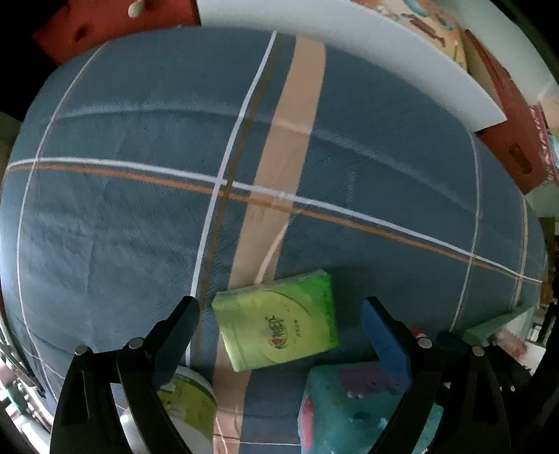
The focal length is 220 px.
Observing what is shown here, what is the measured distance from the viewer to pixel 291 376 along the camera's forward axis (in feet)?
0.427

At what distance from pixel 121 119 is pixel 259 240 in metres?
0.136

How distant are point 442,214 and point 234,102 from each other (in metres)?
0.180

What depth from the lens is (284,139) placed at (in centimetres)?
12.2

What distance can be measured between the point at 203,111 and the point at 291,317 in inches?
5.29

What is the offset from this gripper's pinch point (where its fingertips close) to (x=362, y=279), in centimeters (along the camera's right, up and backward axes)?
(5.5, 0.9, -0.1)

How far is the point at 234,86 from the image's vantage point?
117 millimetres

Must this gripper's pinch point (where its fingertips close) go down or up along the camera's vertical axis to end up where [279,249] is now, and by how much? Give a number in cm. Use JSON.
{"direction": "up", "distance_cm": 3.0}

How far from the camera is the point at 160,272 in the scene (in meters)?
0.115

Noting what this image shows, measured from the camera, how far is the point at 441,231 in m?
0.141

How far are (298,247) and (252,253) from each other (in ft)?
0.088

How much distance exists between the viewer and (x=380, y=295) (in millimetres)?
134

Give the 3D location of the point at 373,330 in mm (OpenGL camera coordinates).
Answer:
(47, -45, -93)

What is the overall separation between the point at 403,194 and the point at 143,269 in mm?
182

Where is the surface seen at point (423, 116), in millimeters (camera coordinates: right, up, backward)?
(133, 113, -139)

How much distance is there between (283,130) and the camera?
122mm

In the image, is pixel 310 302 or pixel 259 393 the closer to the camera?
pixel 310 302

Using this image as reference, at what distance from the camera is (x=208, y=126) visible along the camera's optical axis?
0.380 ft

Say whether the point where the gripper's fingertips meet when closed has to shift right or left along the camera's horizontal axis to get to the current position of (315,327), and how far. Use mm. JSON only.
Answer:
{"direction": "right", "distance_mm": 20}

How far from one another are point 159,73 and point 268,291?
17.5 cm

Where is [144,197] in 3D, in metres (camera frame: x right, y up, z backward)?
(-0.082, 0.027, -0.112)

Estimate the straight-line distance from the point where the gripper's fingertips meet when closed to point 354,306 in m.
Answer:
0.051

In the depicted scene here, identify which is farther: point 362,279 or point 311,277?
point 362,279

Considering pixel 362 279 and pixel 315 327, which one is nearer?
pixel 315 327

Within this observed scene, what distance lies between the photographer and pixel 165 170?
0.371 feet
